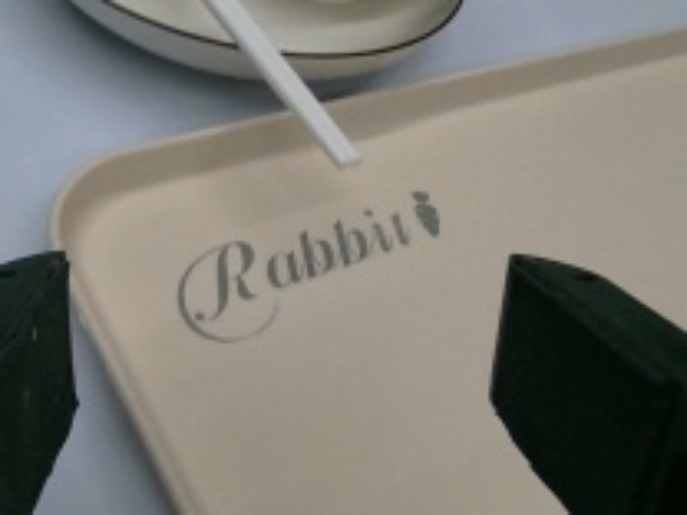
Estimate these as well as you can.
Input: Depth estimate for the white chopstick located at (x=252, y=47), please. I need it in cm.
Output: 23 cm
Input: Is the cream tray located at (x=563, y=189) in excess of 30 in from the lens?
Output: no
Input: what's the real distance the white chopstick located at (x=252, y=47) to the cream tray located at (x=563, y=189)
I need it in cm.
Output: 13 cm
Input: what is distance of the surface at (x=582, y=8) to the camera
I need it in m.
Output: 0.39 m
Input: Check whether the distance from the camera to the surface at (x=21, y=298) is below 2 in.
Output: no
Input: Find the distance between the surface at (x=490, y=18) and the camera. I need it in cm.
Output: 35 cm
